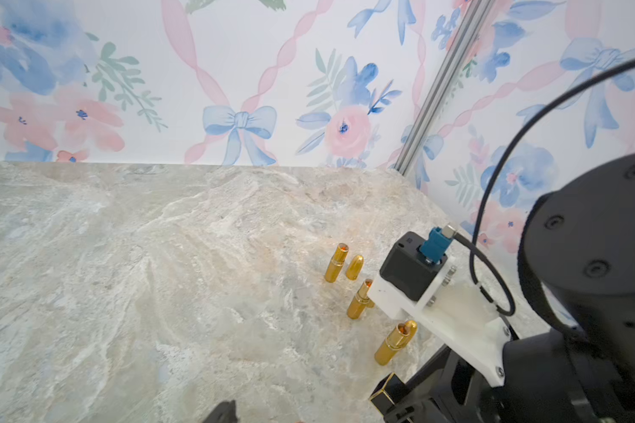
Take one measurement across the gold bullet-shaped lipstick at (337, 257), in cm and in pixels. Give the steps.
Physical size ≈ 6.0 cm
Edges: (328, 281), (344, 243)
Size in the image = √((344 − 328)² + (281 − 243)²) = 41 px
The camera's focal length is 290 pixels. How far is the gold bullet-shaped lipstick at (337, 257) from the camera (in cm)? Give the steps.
Depth = focal length × physical size / size in the image = 290 × 6.0 / 41 = 42.4 cm
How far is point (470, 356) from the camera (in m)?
0.169
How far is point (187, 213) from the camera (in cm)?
43.4
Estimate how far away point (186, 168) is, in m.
0.514
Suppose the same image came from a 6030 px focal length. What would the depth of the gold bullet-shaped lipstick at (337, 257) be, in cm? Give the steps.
Depth = focal length × physical size / size in the image = 6030 × 6.0 / 41 = 882.4 cm
